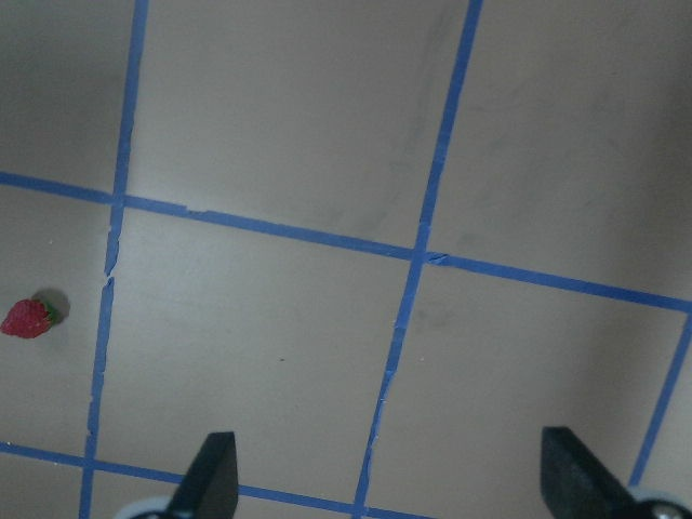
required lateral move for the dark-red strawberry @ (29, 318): Left.
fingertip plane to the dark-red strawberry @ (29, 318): 9.1 inches.
